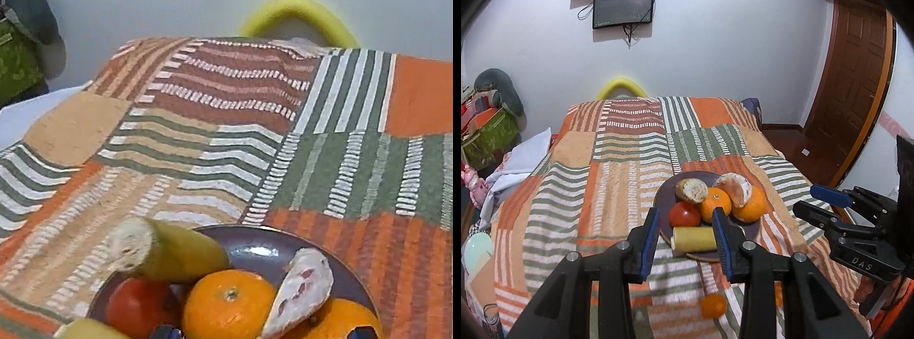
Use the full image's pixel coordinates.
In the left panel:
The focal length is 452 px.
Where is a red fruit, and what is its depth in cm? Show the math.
Position in the image: (143, 305)
Edges: (106, 304), (179, 318)
Apparent size = sqrt((179 - 106)^2 + (318 - 304)^2) = 74 px
Real size ≈ 4.6 cm
Distance = focal length * real size / apparent size = 452 * 4.6 / 74 = 28.1 cm
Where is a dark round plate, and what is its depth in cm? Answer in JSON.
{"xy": [351, 283], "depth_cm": 31.0}
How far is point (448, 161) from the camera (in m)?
0.396
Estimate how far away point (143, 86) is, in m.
0.545
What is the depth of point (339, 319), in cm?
23.3
